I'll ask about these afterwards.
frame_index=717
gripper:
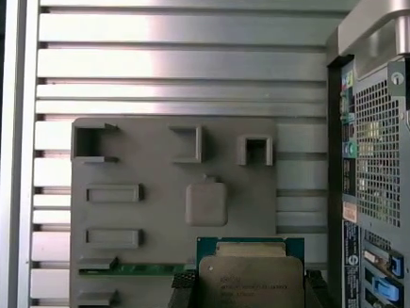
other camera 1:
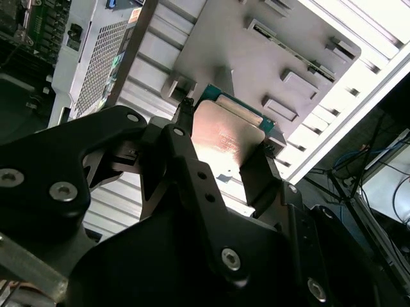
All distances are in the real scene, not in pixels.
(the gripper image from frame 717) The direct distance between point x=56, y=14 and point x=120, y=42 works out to 0.08 metres.
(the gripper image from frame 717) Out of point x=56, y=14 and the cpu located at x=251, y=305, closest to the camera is the cpu located at x=251, y=305.
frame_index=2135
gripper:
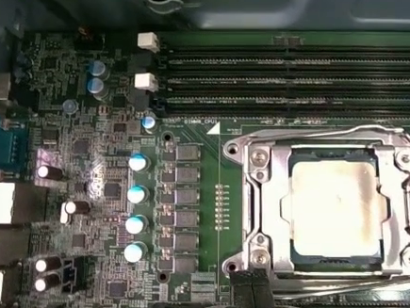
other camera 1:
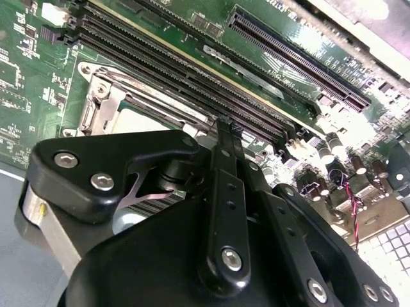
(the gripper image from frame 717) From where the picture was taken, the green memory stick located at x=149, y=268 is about 0.39 metres away.
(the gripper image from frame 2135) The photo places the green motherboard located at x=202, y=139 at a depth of 0.18 metres.
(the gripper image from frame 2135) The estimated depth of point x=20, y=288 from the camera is 0.18 metres.
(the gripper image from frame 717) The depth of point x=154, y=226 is 0.40 metres.
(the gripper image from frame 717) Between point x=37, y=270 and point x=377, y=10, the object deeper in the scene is point x=37, y=270.
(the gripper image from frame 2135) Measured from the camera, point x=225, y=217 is 0.18 metres away.
